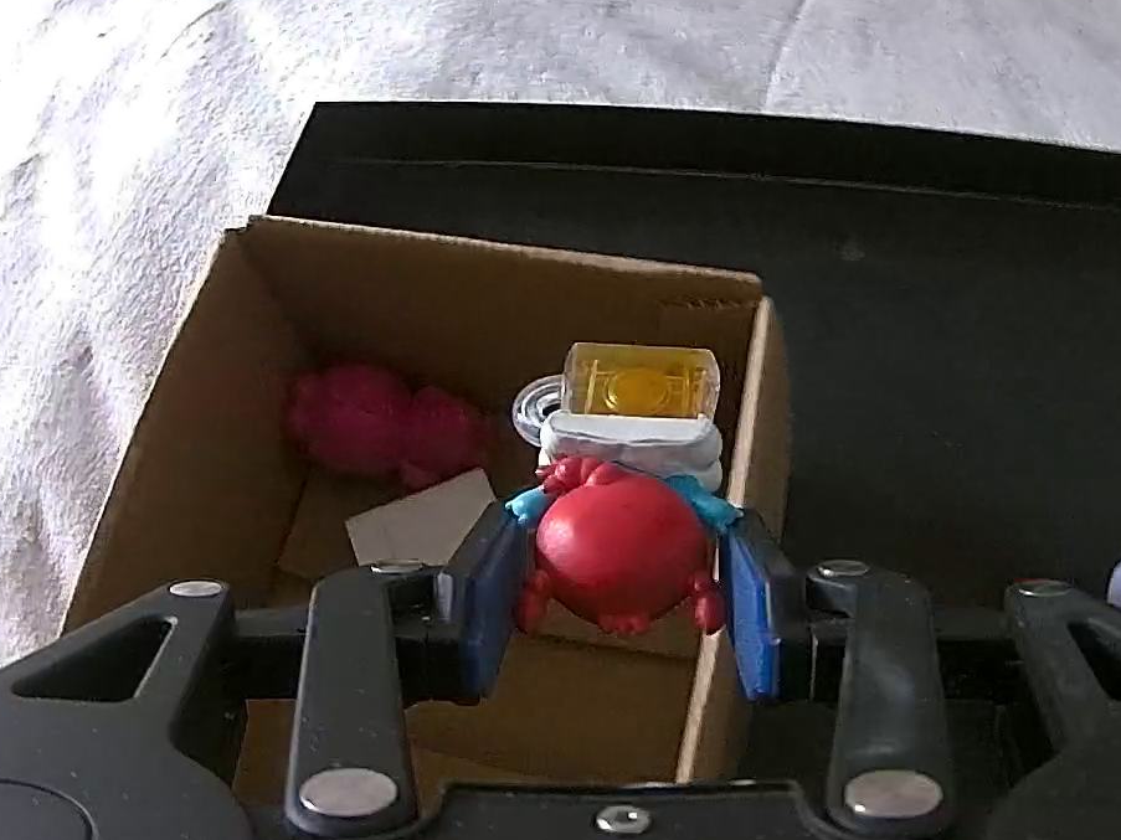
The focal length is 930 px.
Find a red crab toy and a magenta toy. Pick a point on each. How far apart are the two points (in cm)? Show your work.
Red crab toy: pixel (621, 547), depth: about 12.3 cm
Magenta toy: pixel (359, 418), depth: about 27.8 cm
Offset in the image plane: about 8.2 cm
Depth offset = 27.8 - 12.3 = 15.5 cm
Distance = sqrt(offset in the image plane^2 + depth offset^2) = sqrt(8.2^2 + 15.5^2) = 17.5 cm
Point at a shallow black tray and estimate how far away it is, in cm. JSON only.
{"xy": [1048, 356], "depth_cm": 33.0}
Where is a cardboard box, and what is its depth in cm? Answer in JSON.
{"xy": [214, 496], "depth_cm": 24.8}
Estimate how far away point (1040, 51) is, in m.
0.435
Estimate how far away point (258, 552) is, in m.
0.274
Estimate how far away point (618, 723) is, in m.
0.263
